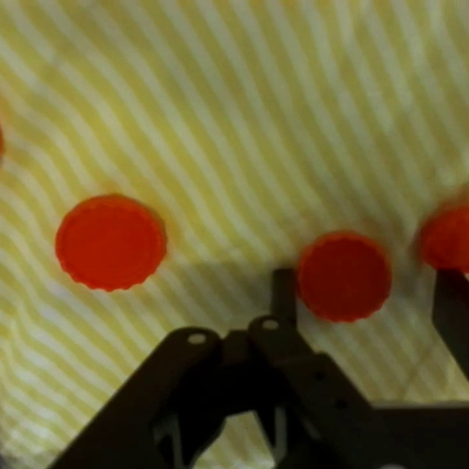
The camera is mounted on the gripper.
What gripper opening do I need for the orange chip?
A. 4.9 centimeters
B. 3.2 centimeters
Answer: B. 3.2 centimeters
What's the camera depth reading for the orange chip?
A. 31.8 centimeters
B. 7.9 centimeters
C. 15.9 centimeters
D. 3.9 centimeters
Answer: C. 15.9 centimeters
